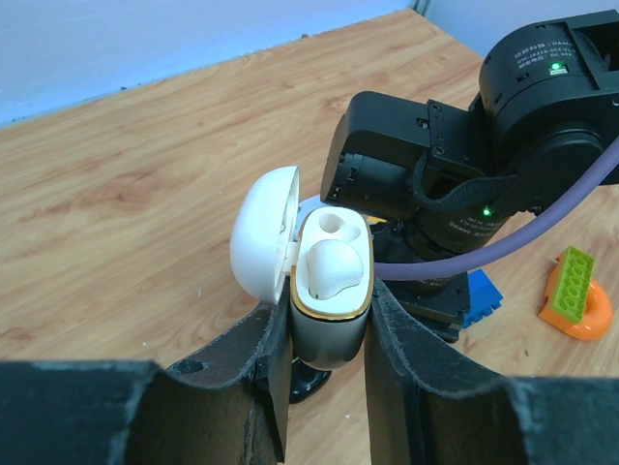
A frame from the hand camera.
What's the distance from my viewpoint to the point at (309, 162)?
52.5 cm
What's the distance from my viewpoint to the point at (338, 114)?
59.2 cm
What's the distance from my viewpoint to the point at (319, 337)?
10.8 cm
